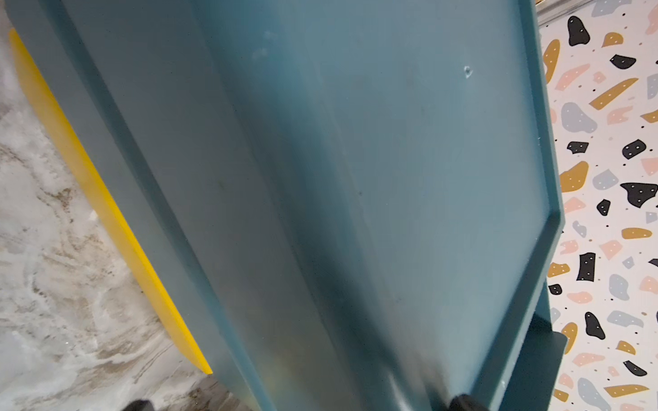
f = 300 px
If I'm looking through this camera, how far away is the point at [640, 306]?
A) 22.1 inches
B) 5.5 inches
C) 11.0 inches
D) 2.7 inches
A

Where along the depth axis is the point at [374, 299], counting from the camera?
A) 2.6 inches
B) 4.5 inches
A

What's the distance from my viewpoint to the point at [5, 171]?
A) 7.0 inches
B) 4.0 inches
A

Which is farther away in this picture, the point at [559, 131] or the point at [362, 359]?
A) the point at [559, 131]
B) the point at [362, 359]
A

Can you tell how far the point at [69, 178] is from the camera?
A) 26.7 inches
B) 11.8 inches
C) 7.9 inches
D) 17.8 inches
C

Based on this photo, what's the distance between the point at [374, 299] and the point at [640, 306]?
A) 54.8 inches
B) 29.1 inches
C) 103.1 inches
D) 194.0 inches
B

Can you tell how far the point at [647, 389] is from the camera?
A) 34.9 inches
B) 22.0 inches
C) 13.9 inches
B

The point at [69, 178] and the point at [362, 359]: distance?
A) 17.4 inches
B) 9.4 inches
B

